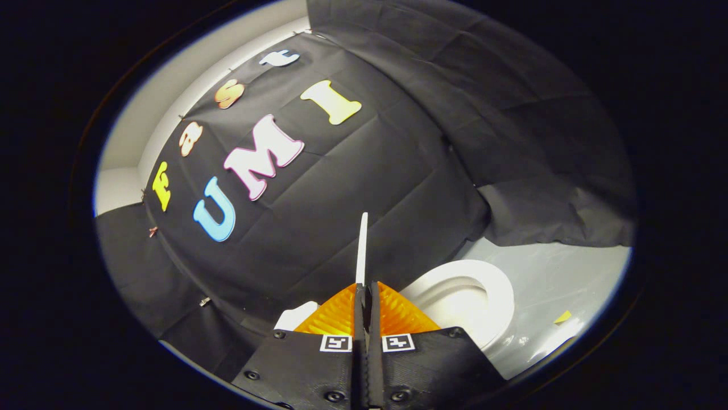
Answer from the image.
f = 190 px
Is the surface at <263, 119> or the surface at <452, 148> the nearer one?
the surface at <263, 119>
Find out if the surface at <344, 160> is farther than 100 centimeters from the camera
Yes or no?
no
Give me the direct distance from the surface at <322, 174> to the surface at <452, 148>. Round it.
63 centimeters
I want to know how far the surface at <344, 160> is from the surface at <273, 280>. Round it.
71 centimeters
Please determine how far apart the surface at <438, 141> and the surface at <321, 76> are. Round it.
70 centimeters
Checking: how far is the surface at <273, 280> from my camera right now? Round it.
75 centimeters
